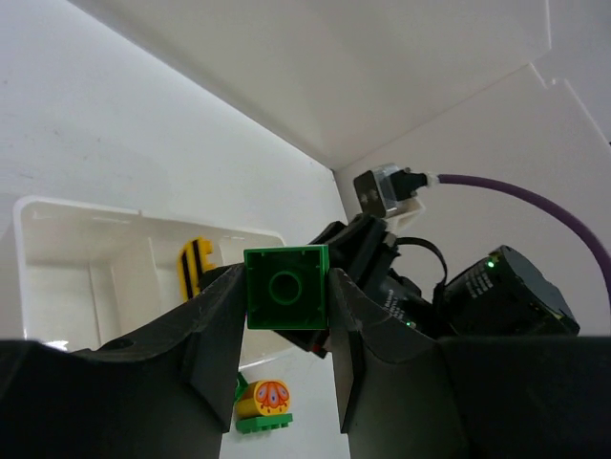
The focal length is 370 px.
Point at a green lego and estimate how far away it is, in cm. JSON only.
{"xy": [287, 285], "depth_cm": 14.6}
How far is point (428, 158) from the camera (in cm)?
89.7
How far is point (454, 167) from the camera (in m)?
0.86
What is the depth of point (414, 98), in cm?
82.7
